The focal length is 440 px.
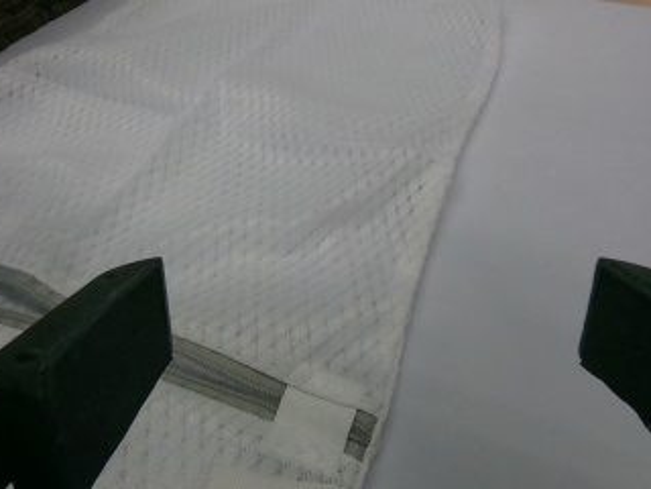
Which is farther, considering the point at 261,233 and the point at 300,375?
the point at 261,233

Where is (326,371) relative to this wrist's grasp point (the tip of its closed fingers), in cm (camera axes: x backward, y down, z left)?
(-3.9, 3.7, 1.1)

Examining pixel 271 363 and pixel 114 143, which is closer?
pixel 271 363

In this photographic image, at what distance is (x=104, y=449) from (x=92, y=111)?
23.5 cm

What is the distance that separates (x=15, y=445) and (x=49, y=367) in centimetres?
1.1

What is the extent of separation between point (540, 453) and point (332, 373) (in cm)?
6.9

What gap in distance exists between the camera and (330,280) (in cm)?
17.5

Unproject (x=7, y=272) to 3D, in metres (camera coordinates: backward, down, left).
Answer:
(-0.183, 0.011, 0.131)

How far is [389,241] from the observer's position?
186 millimetres

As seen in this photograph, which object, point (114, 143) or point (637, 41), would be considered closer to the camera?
point (114, 143)

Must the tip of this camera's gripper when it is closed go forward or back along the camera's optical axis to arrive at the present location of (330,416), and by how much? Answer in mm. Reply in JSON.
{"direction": "forward", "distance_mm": 29}

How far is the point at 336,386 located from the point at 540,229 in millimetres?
112

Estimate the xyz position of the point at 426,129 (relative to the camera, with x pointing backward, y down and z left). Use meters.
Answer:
(-0.231, -0.060, -0.053)

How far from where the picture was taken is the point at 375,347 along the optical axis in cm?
15.7

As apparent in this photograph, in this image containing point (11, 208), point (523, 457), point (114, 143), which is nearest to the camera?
point (523, 457)

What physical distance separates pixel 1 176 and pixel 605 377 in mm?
264

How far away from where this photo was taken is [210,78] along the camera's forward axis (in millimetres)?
269

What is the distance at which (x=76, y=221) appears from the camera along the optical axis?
20.0cm

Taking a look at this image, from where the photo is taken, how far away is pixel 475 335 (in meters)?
0.160

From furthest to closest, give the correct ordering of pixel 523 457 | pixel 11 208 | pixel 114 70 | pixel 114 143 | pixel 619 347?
pixel 114 70
pixel 114 143
pixel 11 208
pixel 523 457
pixel 619 347

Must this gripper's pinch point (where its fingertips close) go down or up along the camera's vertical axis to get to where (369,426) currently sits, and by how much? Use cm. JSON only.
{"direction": "down", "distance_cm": 5.1}

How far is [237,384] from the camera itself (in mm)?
150

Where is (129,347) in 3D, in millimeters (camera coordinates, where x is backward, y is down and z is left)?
(-76, 18, 34)

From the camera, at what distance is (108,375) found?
0.232 ft

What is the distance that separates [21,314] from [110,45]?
0.639ft

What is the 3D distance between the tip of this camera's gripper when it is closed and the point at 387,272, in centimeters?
6.6

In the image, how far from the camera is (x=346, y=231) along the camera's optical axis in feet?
0.626
